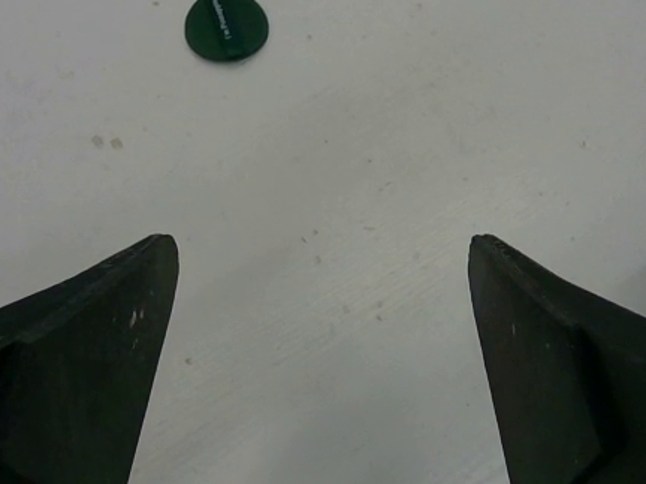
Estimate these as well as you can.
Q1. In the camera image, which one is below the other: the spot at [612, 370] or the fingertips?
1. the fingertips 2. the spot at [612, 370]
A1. 2

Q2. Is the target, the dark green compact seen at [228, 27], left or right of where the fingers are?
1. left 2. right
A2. 1

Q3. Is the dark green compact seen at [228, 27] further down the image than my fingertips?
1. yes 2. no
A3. 2

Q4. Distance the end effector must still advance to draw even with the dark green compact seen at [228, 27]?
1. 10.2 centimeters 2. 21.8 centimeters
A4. 2

